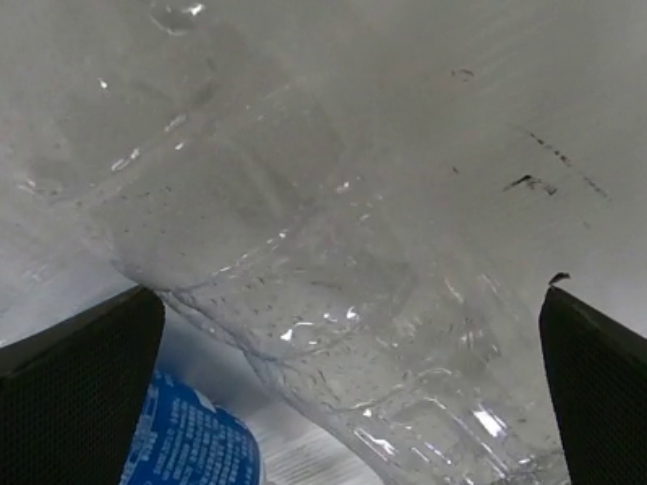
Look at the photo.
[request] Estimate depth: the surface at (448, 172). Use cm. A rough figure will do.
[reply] approx. 17 cm
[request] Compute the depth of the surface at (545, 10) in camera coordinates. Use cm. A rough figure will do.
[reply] approx. 14 cm
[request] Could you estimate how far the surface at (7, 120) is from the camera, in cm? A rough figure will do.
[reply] approx. 16 cm
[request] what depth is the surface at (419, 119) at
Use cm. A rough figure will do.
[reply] approx. 16 cm
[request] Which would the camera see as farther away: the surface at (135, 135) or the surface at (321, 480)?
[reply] the surface at (321, 480)
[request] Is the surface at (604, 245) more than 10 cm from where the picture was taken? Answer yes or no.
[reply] yes
